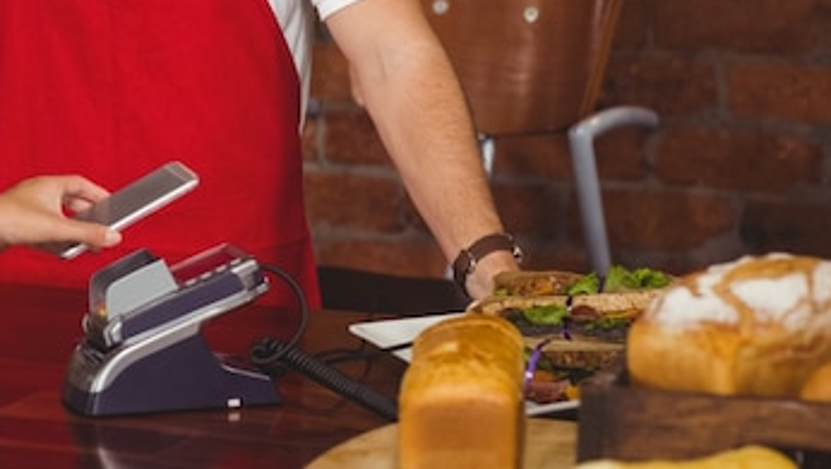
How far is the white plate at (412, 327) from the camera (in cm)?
333.9
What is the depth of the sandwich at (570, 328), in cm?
320.8
